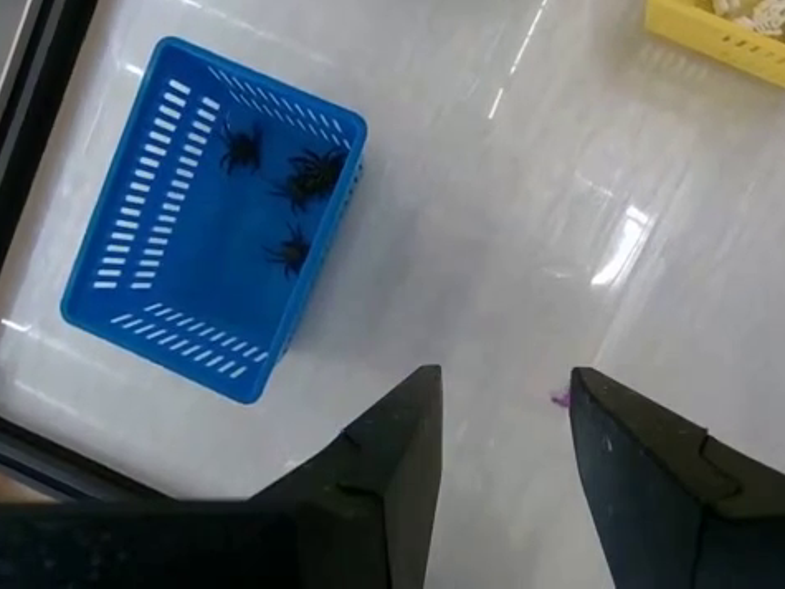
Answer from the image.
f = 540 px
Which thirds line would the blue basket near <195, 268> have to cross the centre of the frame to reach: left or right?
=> right
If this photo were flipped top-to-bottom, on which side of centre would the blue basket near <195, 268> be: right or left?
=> left
